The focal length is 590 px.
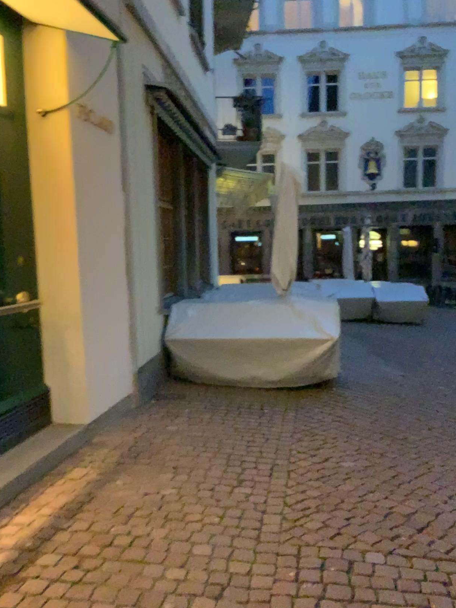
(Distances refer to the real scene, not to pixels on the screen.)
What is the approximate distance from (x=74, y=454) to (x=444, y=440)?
273 centimetres

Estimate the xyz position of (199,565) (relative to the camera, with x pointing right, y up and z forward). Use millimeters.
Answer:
(-125, -1160, 2613)

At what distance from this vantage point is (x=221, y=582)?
8.15 feet

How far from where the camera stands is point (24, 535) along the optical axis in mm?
2841

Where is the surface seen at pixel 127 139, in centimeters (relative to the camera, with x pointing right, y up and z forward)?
(-84, 136, 496)

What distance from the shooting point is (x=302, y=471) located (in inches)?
151

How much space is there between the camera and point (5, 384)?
148 inches

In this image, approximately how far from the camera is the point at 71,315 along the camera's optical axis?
14.2 ft

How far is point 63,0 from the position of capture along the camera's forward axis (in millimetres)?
3414

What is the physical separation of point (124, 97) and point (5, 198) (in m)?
1.60

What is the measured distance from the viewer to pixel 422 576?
255cm

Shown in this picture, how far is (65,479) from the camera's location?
3555 millimetres

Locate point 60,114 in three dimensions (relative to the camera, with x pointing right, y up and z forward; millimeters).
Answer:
(-1174, 1327, 4194)

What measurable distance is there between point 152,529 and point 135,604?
2.09 feet

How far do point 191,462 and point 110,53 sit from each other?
316cm

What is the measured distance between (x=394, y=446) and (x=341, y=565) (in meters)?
1.88

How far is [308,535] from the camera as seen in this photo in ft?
9.60
